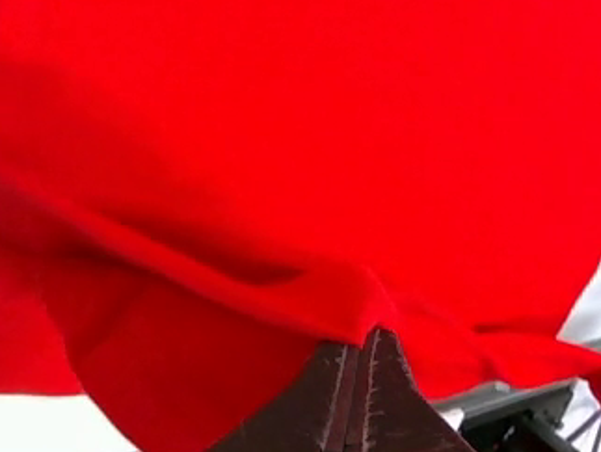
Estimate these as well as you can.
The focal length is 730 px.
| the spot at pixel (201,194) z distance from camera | 31.7 centimeters. |
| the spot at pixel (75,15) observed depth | 25.4 centimeters. |
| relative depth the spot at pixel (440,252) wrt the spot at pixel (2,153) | 19.1 centimeters. |
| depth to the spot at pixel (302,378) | 11.3 centimeters. |
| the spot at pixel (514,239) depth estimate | 50.0 centimeters. |
